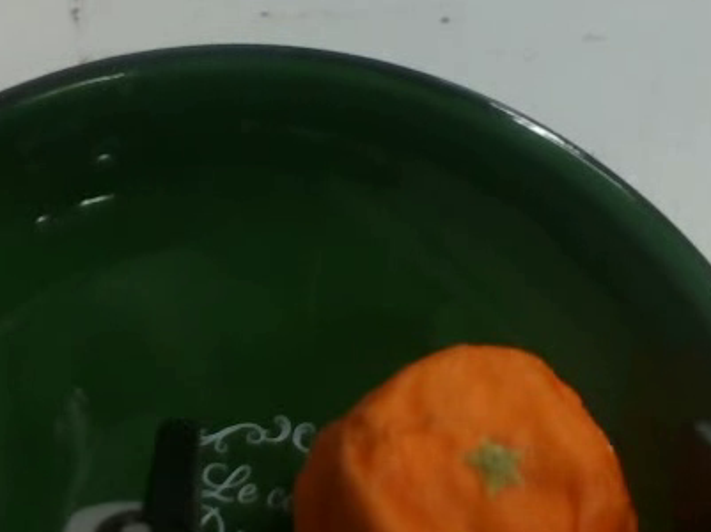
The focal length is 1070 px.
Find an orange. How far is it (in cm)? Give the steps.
Position in the image: (470, 508)
Edge pixels: (293, 495), (623, 473)
Size in pixels = √((623 - 293)² + (495 - 473)²) = 331 px
Real size ≈ 6.2 cm
Depth = focal length · real size / size in pixels = 1070 · 6.2 / 331 = 20.0 cm
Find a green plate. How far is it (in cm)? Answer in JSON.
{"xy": [234, 213], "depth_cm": 25.4}
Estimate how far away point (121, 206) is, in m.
0.253
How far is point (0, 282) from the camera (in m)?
0.244
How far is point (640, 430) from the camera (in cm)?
22.6
